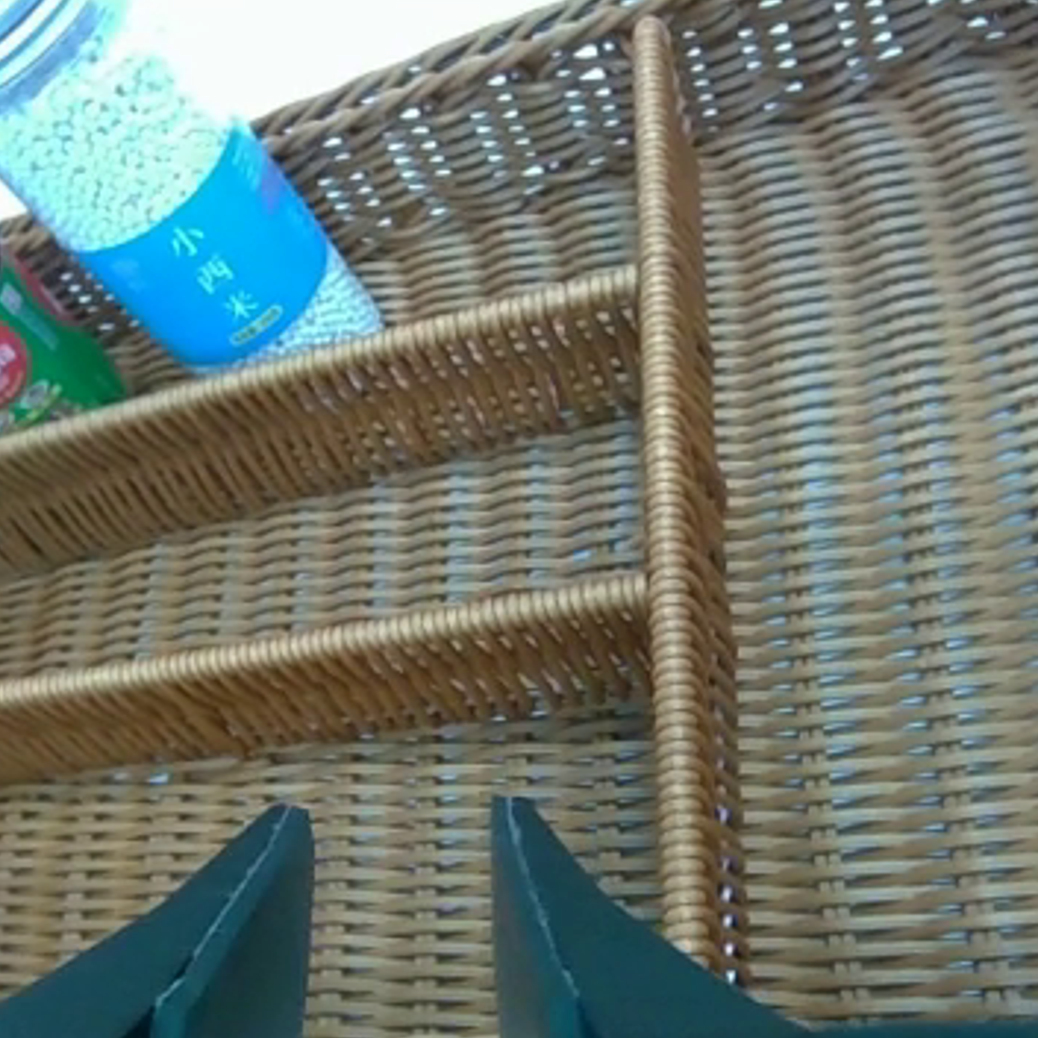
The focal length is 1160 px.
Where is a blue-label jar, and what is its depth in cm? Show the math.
Position in the image: (169, 198)
Edges: (56, 232), (195, 101)
Apparent size = √((195 - 56)² + (232 - 101)²) = 191 px
Physical size ≈ 4.8 cm
Distance = focal length · physical size / apparent size = 1160 · 4.8 / 191 = 29.2 cm
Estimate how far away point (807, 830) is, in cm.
25.1
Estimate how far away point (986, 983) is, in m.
0.224
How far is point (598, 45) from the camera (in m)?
0.316
